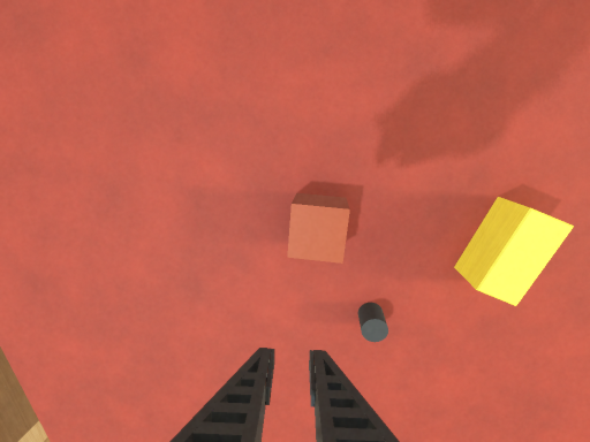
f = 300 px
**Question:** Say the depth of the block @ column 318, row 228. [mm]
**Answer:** Approximately 261 mm.

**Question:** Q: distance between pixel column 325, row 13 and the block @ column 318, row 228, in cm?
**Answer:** approx 18.6 cm

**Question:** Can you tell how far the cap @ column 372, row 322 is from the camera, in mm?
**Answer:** Around 301 mm.

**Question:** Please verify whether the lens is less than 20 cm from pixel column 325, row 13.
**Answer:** No.

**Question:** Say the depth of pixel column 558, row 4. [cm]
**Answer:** Its depth is about 24.2 cm.

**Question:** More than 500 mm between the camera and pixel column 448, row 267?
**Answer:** No.

